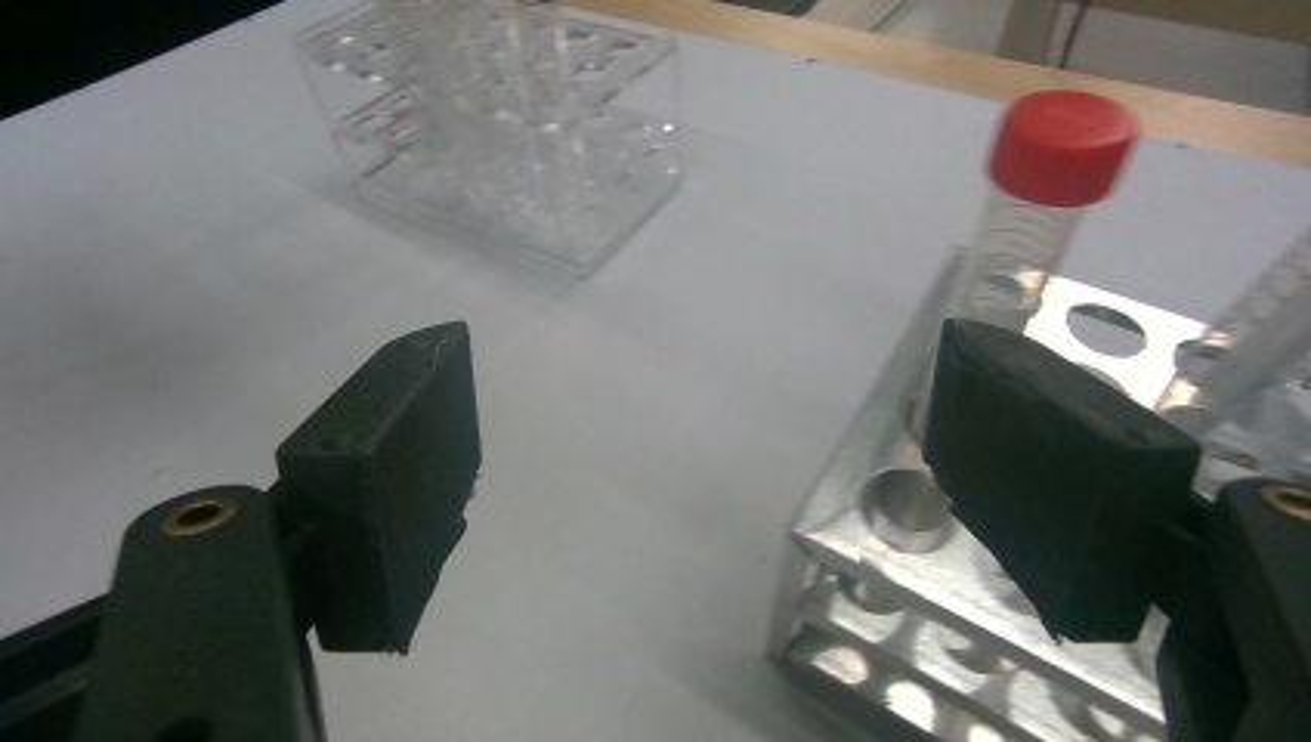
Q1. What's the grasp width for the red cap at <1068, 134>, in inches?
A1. 0.7in.

